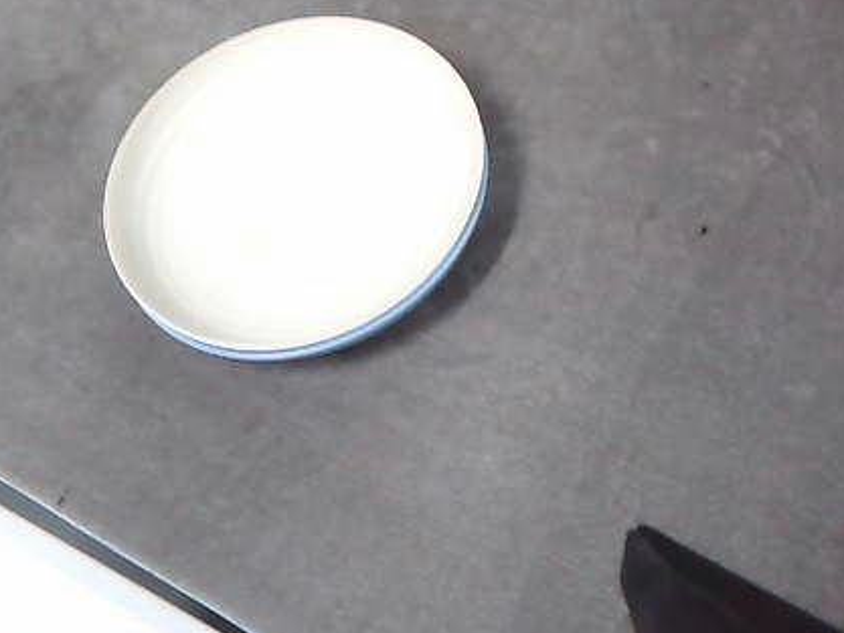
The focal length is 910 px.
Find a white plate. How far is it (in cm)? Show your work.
Pixel: (292, 183)
Endpoints: (121, 276), (474, 100)
Apparent size = sqrt((474 - 121)**2 + (276 - 100)**2) = 394 px
Actual size ~ 20.2 cm
Depth = focal length * actual size / apparent size = 910 * 20.2 / 394 = 46.7 cm
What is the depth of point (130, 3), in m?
0.636
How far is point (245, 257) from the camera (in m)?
0.484
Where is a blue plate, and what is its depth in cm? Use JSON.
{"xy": [434, 272], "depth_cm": 42.0}
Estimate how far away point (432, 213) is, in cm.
45.2
